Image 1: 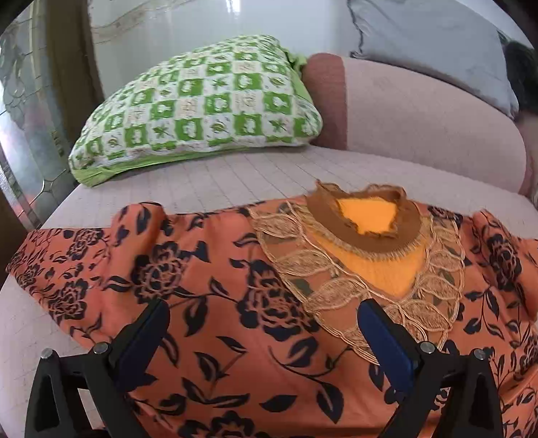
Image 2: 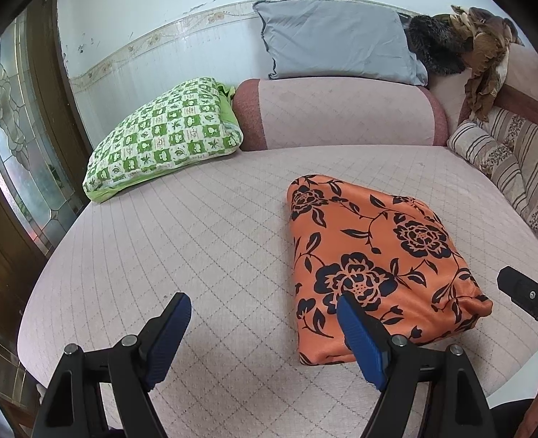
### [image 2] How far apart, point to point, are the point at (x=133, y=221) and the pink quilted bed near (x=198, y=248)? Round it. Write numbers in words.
Twenty-two centimetres.

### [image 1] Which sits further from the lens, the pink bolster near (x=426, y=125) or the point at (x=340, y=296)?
The pink bolster near (x=426, y=125).

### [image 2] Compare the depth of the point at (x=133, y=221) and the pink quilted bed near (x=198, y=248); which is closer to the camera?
The pink quilted bed near (x=198, y=248).

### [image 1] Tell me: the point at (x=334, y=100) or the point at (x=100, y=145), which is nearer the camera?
The point at (x=100, y=145).

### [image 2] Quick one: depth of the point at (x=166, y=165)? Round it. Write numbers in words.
Fifty-five centimetres.

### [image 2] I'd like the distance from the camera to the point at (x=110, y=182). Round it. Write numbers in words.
Fifty-one centimetres.

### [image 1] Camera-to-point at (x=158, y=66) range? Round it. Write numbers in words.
Thirty-five centimetres.

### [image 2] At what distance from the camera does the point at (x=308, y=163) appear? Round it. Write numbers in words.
Fifty-three centimetres.

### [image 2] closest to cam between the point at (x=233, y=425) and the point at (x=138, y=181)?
The point at (x=233, y=425).

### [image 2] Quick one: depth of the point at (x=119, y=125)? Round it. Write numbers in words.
Fifty-eight centimetres.

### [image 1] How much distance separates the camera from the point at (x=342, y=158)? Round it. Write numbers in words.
Thirty-eight centimetres.

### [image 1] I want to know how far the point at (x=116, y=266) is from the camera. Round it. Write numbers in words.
Eighteen centimetres.

